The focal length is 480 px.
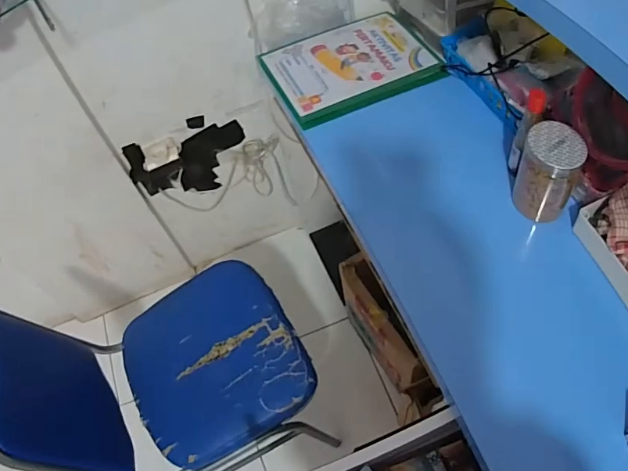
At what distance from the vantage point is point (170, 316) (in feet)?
3.358

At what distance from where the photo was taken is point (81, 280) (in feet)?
4.680

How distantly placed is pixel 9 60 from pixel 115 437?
2.669 feet

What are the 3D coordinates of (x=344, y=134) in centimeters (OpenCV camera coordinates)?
(5.3, -17.6, 82.7)

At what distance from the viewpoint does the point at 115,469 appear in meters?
0.790

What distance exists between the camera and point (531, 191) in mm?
646

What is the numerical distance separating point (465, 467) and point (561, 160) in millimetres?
468

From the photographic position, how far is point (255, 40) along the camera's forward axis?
3.339 feet

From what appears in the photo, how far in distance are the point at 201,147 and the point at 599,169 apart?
93.1 cm

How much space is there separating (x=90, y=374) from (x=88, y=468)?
22.8 centimetres

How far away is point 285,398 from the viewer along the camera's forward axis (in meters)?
0.879

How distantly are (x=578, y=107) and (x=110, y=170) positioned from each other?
106.0cm

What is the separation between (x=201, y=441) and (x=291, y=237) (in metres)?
0.804

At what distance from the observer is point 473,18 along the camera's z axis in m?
0.843

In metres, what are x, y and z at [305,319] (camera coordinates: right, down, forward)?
(-0.025, 0.254, 1.446)

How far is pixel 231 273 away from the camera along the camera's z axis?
41.41 inches

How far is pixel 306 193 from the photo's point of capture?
136.0 centimetres

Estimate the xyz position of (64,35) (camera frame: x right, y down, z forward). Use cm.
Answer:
(-52.6, -43.6, 86.8)
